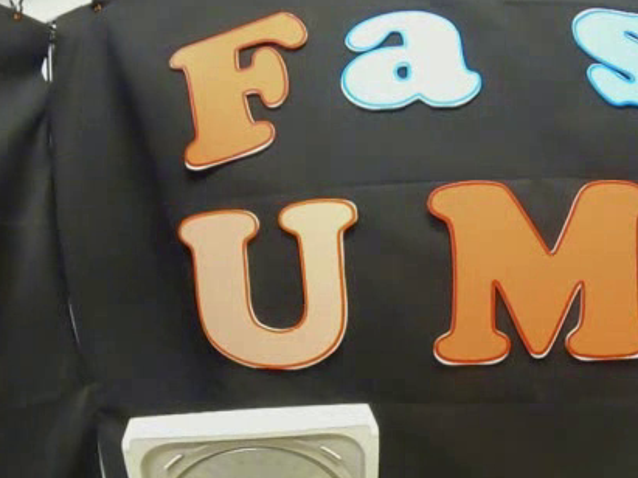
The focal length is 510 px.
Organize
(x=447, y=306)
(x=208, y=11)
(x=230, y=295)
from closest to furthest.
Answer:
(x=447, y=306) < (x=230, y=295) < (x=208, y=11)

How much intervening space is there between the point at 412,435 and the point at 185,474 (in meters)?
0.456

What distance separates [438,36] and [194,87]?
48.4 centimetres

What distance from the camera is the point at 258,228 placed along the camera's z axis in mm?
867

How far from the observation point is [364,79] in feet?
2.772

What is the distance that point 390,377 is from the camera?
763mm

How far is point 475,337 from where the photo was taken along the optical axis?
2.385 ft

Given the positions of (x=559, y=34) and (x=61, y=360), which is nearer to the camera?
(x=559, y=34)

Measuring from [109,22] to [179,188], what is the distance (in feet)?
1.959

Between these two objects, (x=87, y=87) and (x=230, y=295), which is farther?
(x=87, y=87)

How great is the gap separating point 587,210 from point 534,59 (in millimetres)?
310

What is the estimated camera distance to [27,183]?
3.080 ft

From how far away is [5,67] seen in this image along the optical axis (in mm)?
947

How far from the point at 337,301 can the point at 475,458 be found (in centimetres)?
37.5

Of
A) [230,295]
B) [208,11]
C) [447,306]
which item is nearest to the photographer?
[447,306]

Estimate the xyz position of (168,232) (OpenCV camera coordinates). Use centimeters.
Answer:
(-29.4, -2.1, 94.5)

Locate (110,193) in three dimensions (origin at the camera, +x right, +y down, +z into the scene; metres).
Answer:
(-0.438, -0.124, 0.993)

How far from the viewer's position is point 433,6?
82.9cm

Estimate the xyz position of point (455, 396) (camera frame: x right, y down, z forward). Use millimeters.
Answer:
(222, 275, 727)

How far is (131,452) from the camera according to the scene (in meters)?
0.386

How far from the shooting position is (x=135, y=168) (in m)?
0.983

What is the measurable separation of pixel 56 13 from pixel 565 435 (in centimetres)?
163.9

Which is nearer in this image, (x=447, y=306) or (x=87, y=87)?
(x=447, y=306)
